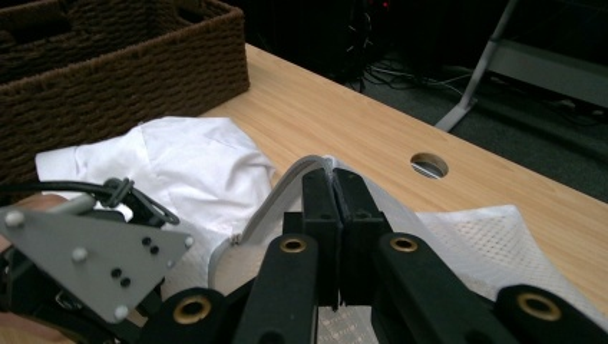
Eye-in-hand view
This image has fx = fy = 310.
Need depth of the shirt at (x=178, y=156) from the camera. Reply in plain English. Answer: It's roughly 31.0cm from the lens.
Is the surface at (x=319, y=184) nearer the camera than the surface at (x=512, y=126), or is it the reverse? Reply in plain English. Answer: The surface at (x=319, y=184).
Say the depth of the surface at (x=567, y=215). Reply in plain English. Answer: The camera is 36.7cm from the surface at (x=567, y=215).
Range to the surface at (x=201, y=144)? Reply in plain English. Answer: Roughly 32.5cm.
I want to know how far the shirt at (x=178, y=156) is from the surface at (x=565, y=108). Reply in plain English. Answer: Around 204.2cm.
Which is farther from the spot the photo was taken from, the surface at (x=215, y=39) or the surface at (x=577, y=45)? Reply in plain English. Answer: I'd go with the surface at (x=577, y=45).
